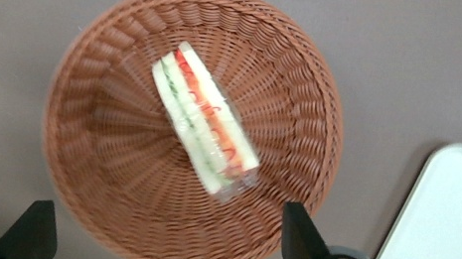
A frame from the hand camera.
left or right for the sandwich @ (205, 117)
Right
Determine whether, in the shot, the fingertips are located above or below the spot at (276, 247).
Above
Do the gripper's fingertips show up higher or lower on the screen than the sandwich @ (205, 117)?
Lower
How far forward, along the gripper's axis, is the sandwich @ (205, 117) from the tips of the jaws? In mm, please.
169 millimetres
